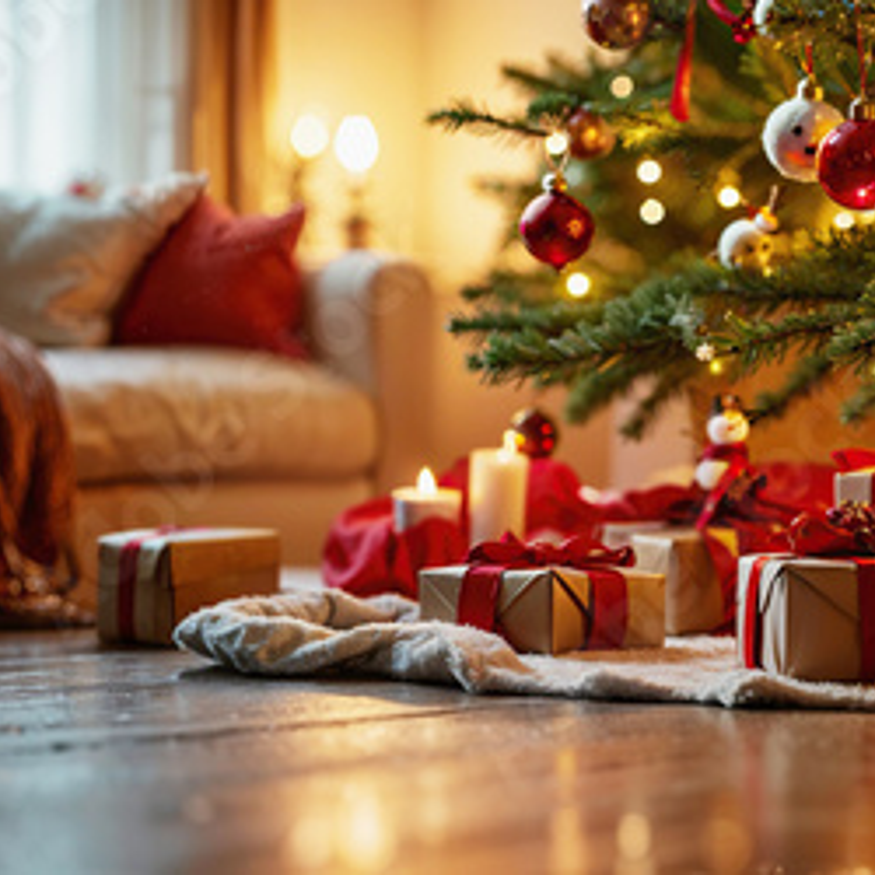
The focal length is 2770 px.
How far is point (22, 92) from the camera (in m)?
5.785
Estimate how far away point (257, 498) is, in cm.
466.0
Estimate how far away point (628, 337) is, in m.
3.470
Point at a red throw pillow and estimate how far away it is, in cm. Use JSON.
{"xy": [222, 285], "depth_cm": 485.4}
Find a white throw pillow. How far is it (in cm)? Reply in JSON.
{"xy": [26, 243], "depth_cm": 469.2}
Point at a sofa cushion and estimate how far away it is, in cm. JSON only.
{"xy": [211, 418], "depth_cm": 455.7}
